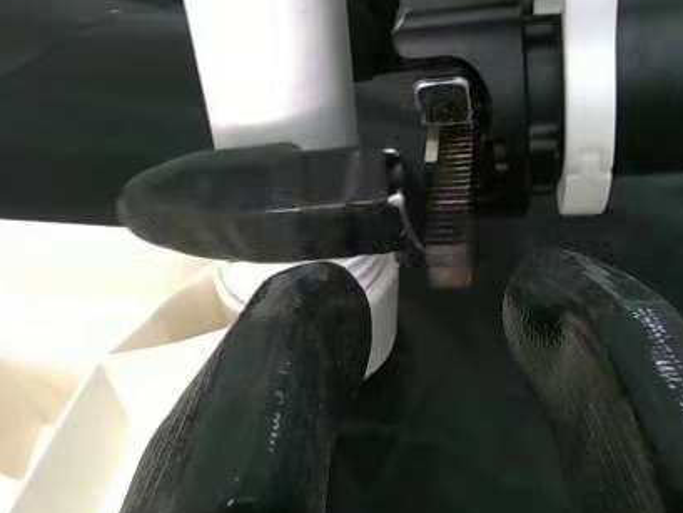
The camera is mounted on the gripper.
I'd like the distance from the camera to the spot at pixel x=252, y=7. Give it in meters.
0.145
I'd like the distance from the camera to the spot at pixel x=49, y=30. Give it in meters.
0.414
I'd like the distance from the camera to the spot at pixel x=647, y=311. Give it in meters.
0.072
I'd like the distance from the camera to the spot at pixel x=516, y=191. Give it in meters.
0.155
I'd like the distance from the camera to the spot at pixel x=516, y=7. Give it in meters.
0.137
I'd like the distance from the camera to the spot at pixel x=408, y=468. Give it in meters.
0.197
